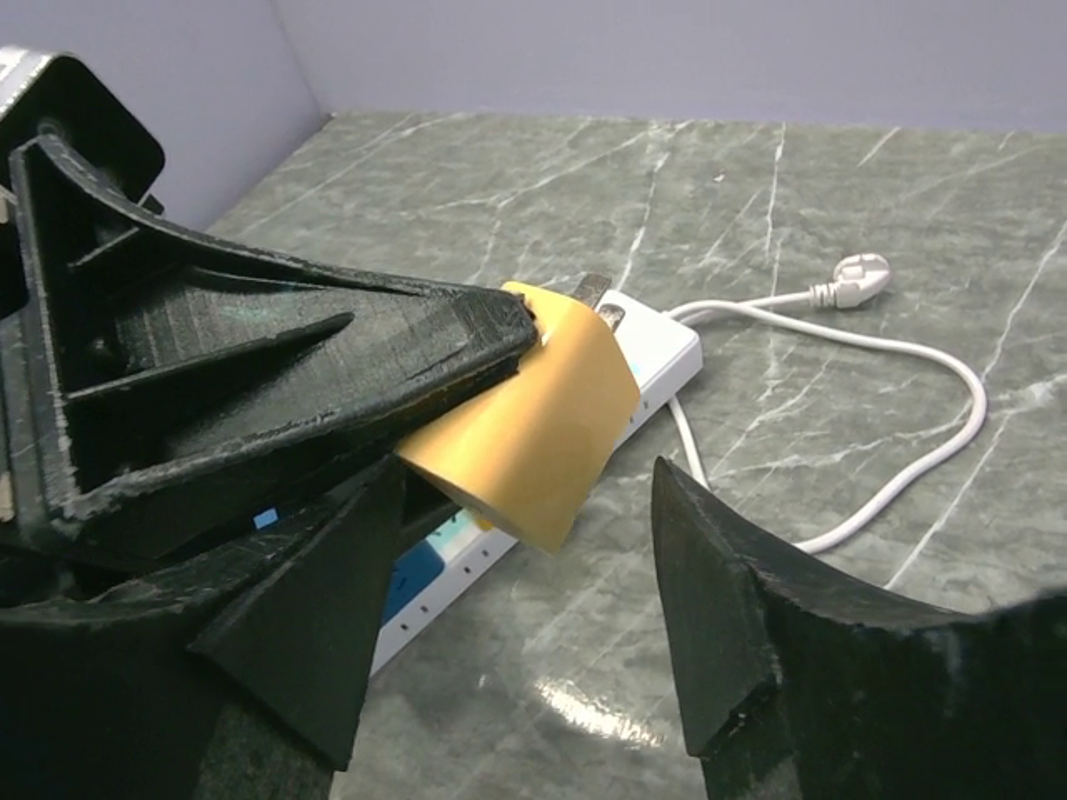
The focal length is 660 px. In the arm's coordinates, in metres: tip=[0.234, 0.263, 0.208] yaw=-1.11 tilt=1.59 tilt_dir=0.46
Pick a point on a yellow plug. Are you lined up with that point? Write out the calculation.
Yellow plug: at (520, 454)
Where the gripper would land if lowered straight down: (522, 477)
Offset right in the picture ≈ 0.007 m
Offset up in the picture ≈ -0.013 m, after correcting for the viewing angle (in raw pixels, the point is above the landing spot)
Picture right, in the arm's axes = (cos(yaw), sin(yaw)) = (cos(-1.11), sin(-1.11)) = (0.445, -0.896)
Picture up, in the arm's axes = (-sin(yaw), cos(yaw)) = (0.896, 0.445)
Move = offset right × picture right + offset up × picture up = 0.007 × (0.445, -0.896) + (-0.013) × (0.896, 0.445) = (-0.009, -0.012) m
New position = tip + move = (0.234, 0.263) + (-0.009, -0.012) = (0.225, 0.251) m
Distance to move = √((-0.009)² + (-0.012)²) = 0.015 m
Lined up (within 0.02 m)? 0.015 < 0.02, so yes
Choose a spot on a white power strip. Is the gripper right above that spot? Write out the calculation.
White power strip: at (661, 349)
Where the gripper would land if lowered straight down: (522, 477)
Offset right in the picture ≈ 0.032 m
Offset up in the picture ≈ 0.195 m
Picture right, in the arm's axes = (cos(yaw), sin(yaw)) = (cos(-1.11), sin(-1.11)) = (0.445, -0.896)
Picture up, in the arm's axes = (-sin(yaw), cos(yaw)) = (0.896, 0.445)
Move = offset right × picture right + offset up × picture up = 0.032 × (0.445, -0.896) + 0.195 × (0.896, 0.445) = (0.189, 0.058) m
New position = tip + move = (0.234, 0.263) + (0.189, 0.058) = (0.423, 0.321) m
Distance to move = √(0.189² + 0.058²) = 0.198 m
Lined up (within 0.02 m)? 0.198 ≥ 0.02, so no
